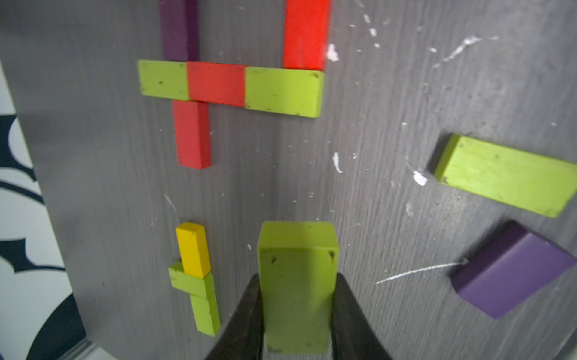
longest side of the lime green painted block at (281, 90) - 6.0 cm
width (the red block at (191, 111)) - 3.2 cm
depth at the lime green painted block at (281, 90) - 14.9 cm
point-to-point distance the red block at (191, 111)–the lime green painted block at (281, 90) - 9.1 cm
